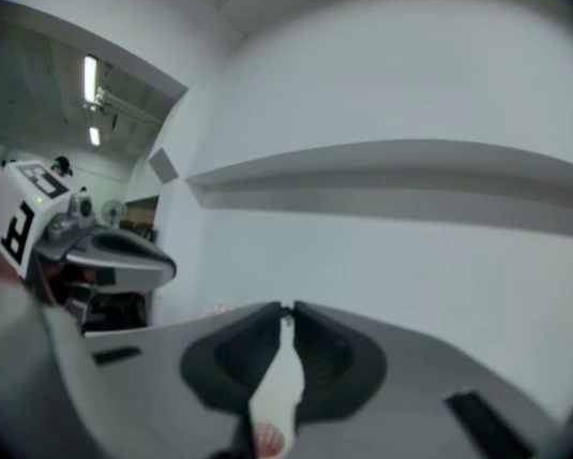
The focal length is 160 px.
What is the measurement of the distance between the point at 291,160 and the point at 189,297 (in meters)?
1.042

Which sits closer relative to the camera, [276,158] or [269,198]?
[276,158]

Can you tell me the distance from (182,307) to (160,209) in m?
0.689

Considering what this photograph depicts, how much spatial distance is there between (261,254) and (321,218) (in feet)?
0.948

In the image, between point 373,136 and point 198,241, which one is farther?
point 198,241

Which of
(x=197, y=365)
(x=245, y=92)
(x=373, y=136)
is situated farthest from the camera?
(x=245, y=92)

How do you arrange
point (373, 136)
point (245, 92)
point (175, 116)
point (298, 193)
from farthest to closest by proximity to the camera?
point (175, 116), point (245, 92), point (298, 193), point (373, 136)

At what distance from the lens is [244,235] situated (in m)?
0.728

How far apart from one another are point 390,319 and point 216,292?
30.86 inches

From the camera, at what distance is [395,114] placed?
0.947 ft

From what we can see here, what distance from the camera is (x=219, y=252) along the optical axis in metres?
0.818

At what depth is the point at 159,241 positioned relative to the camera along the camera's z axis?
0.875 m

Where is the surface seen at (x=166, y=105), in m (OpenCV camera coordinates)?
(-2.373, -2.436, 2.253)

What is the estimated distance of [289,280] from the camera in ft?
1.883

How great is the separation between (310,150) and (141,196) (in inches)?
105.35

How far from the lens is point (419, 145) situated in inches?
10.88

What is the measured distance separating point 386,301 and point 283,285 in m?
0.350

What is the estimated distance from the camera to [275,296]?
59.7cm

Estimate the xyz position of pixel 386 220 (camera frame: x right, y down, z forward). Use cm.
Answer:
(28.9, -2.5, 42.6)

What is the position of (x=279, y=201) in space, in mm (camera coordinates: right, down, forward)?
(-30, -115, 647)

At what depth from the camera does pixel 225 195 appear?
858 millimetres

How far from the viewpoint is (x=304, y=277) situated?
54.4 cm

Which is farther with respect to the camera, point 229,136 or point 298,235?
point 229,136
